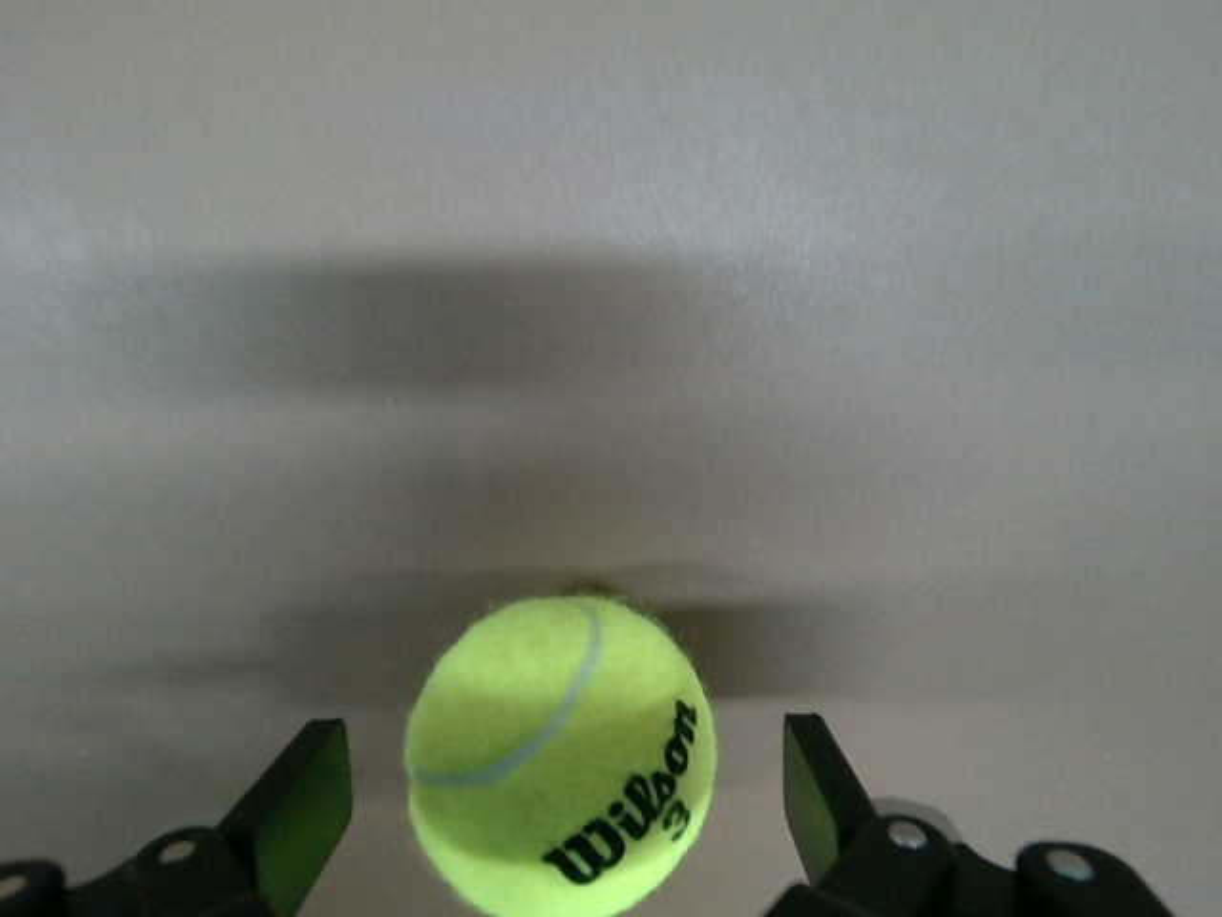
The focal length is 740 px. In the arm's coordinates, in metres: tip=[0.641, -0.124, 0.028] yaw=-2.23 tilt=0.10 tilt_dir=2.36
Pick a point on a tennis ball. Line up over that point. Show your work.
Tennis ball: pixel (562, 744)
Going straight down, the gripper lands at: (567, 730)
Offset right in the picture ≈ 0.001 m
Offset up in the picture ≈ 0.012 m
Picture right, in the arm's axes = (cos(yaw), sin(yaw)) = (cos(-2.23), sin(-2.23)) = (-0.612, -0.790)
Picture up, in the arm's axes = (-sin(yaw), cos(yaw)) = (0.790, -0.612)
Move = offset right · picture right + offset up · picture up = 0.001 · (-0.612, -0.790) + 0.012 · (0.790, -0.612) = (0.009, -0.008) m
Goal = tip + move = (0.641, -0.124) + (0.009, -0.008) = (0.650, -0.132) m
Distance to move = √(0.009² + (-0.008)²) = 0.012 m
Already lined up (within 0.02 m)? 0.012 < 0.02, so yes
